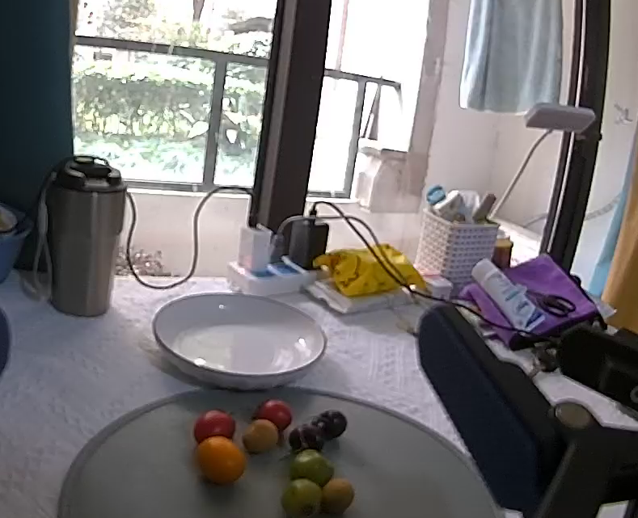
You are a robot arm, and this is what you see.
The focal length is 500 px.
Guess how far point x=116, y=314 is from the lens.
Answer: I'd say 20.6 in.
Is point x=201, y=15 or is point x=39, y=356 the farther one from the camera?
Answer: Point x=201, y=15, I'd say.
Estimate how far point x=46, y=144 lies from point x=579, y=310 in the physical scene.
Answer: Looks like 28.9 in.
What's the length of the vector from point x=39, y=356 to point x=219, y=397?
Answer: Close to 6.8 in.
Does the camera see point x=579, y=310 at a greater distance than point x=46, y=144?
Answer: yes
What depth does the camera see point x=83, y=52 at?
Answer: I'd estimate 32.0 in.
